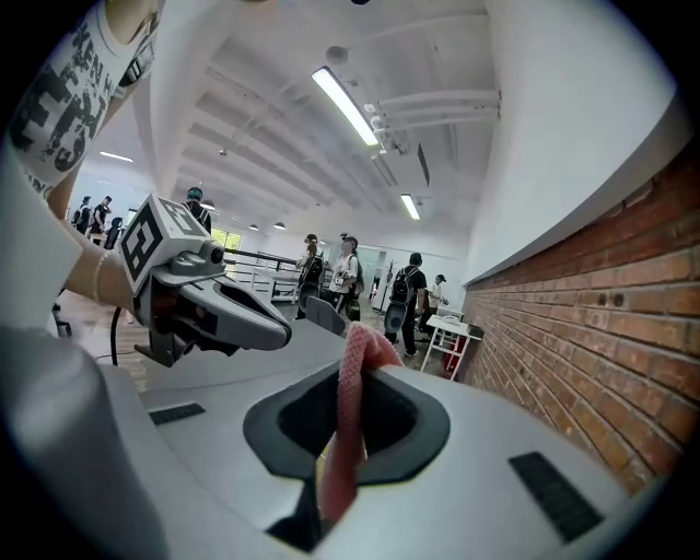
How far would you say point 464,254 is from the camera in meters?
4.410

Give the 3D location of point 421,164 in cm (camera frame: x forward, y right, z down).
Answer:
(214.7, 106.4, -173.6)

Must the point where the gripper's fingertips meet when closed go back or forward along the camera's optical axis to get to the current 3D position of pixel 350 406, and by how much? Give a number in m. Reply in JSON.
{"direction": "back", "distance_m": 0.031}

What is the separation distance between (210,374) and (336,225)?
6.027 metres

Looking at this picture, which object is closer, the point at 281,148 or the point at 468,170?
the point at 468,170

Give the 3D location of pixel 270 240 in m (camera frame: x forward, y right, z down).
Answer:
(5.363, -2.872, -1.298)

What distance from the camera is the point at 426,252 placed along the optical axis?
496.4 cm

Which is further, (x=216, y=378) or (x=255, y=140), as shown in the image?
(x=255, y=140)

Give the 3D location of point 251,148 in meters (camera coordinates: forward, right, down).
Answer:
(2.953, -2.416, -3.068)

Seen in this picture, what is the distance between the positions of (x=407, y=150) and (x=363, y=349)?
271.0cm

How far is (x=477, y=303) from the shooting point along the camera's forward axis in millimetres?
2238

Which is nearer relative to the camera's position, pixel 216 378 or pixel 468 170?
pixel 216 378

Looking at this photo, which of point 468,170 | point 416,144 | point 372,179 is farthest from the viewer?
point 372,179

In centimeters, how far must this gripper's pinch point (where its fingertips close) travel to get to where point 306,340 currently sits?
71.7

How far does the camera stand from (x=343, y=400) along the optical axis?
76 mm

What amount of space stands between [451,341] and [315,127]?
13.114 feet

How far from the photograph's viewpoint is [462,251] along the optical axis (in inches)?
175.16

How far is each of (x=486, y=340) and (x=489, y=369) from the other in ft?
1.364

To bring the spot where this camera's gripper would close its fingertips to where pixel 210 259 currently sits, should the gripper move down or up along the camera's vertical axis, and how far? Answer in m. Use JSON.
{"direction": "up", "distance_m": 0.071}

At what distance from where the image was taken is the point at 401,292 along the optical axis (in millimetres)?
2353

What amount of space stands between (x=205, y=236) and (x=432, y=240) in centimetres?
560.1

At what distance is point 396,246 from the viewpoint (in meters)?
5.361

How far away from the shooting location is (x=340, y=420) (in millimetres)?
74

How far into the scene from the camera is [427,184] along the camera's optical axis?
102.90 inches

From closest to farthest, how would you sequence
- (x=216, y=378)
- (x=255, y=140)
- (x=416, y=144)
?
1. (x=216, y=378)
2. (x=416, y=144)
3. (x=255, y=140)

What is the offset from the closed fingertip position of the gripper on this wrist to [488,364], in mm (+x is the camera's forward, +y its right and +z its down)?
(901, 1096, 652)
